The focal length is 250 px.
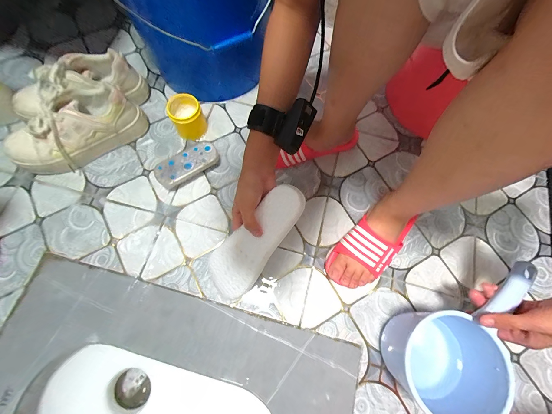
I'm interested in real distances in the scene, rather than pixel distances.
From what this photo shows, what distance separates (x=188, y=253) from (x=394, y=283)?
39.3 cm

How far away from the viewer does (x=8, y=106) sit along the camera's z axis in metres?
0.561

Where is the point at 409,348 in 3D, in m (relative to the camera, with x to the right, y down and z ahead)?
(0.174, 0.185, 0.324)

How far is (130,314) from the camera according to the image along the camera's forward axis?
0.437 m

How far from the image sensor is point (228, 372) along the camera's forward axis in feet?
1.345

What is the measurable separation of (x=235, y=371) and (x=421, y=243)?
16.31 inches

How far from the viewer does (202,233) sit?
1.588 ft

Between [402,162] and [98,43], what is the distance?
0.809m

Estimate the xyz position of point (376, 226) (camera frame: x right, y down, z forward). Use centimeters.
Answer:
(17.3, 3.3, 43.0)

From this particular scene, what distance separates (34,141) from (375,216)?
62.5 cm

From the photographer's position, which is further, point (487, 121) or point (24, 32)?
point (24, 32)

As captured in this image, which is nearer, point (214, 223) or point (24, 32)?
point (214, 223)

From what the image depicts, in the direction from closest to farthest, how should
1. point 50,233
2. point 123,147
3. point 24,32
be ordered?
point 50,233, point 123,147, point 24,32

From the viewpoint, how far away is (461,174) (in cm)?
23.7

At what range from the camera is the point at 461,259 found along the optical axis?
482 mm

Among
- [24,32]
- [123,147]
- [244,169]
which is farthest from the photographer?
[24,32]

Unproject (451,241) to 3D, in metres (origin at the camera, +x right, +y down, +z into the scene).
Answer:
(0.348, 0.068, 0.492)

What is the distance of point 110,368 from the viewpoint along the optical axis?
1.682ft

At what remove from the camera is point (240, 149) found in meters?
0.542

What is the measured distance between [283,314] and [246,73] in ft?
1.683

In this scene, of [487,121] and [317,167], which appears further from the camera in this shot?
[317,167]

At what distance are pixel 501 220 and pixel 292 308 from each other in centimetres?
46.5

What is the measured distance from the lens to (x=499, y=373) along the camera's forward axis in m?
0.331
